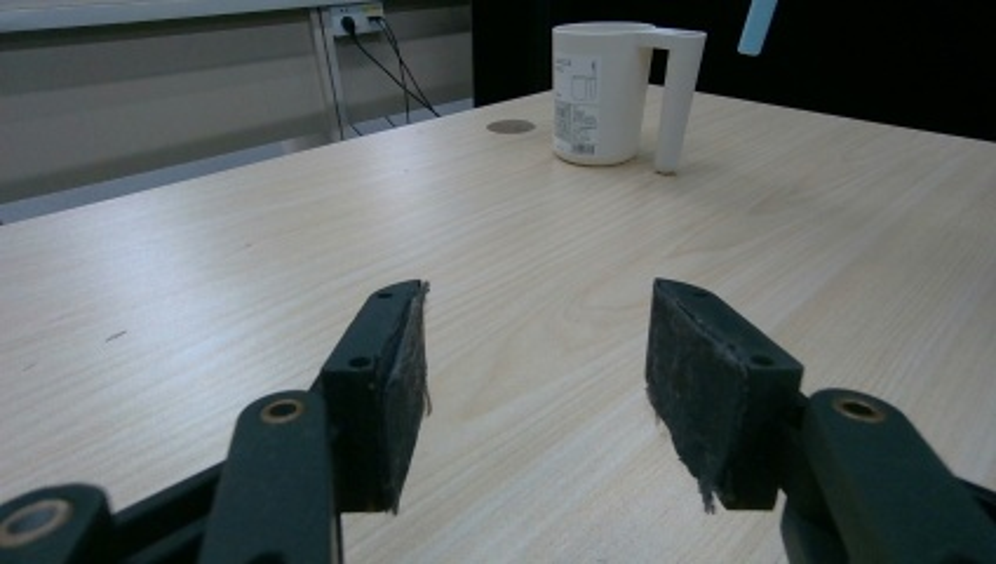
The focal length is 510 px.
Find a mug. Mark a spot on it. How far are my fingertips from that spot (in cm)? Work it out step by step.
Where the fingertips would meet: pixel (541, 316), depth ≈ 11.4 cm
Mug: pixel (600, 88), depth ≈ 36.7 cm
Forward = object depth − fingertip depth = 36.7 − 11.4 = 25.3 cm
Right of the fingertips ≈ 6.4 cm
Down from the fingertips ≈ -14.8 cm
Distance = √(forward² + right² + down²) = √(25.3² + 6.4² + (-14.8)²) = 30.0 cm
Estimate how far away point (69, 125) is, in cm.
115.7
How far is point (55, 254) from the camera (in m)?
0.306
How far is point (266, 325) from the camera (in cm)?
24.2
